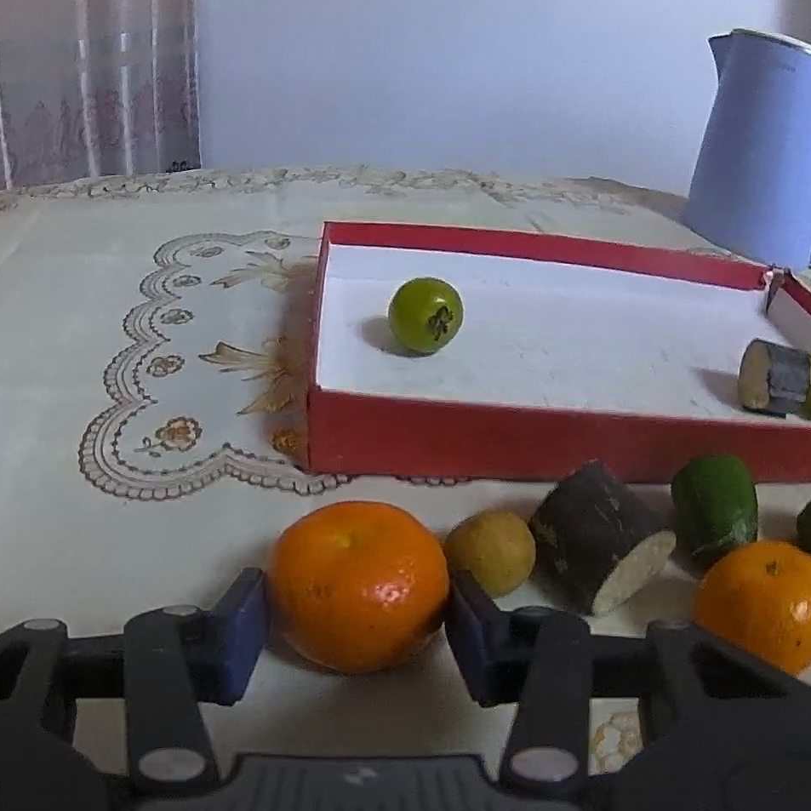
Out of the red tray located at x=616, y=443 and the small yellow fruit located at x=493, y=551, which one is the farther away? The red tray.
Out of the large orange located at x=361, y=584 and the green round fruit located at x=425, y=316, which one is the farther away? The green round fruit.
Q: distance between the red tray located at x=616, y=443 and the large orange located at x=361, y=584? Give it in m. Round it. ~0.12 m.
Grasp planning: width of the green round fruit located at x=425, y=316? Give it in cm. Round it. ~3 cm.
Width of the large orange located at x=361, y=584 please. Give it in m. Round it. ~0.04 m.
